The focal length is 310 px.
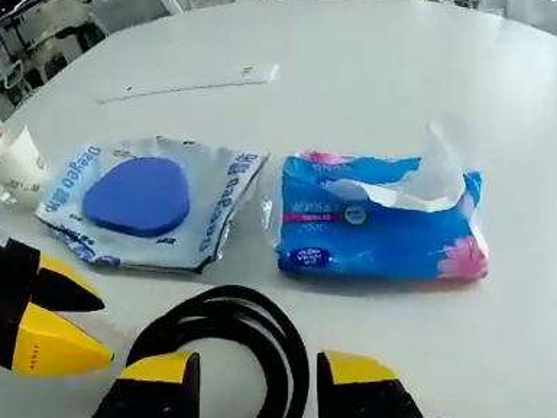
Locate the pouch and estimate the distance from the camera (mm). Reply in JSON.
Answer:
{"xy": [145, 201], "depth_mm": 239}

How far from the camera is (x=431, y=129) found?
0.541 ft

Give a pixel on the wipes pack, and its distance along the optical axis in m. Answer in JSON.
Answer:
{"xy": [382, 220], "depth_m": 0.182}

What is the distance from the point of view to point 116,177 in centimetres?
26.4

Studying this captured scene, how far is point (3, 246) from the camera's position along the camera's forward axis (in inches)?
4.75

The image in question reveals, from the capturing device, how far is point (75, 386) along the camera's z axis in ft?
0.492

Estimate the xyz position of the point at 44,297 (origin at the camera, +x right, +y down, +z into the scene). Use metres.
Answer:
(-0.137, 0.052, 0.136)

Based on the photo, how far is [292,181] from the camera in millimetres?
189

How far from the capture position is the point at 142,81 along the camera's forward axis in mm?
444

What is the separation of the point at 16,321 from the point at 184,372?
76 millimetres

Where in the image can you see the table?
(515, 97)

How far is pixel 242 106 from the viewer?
33.2 cm

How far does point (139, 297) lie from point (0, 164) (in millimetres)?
224

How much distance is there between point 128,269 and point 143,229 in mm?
34

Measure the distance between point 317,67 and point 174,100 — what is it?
194mm

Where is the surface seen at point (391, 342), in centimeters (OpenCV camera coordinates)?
(6.6, 7.5, 15.5)

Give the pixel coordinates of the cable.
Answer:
(233,372)

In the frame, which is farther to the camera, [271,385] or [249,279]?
[249,279]

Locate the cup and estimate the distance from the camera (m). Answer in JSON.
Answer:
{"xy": [20, 167], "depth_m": 0.240}

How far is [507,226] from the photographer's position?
189 millimetres

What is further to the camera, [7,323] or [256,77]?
[256,77]

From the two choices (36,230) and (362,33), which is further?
(362,33)
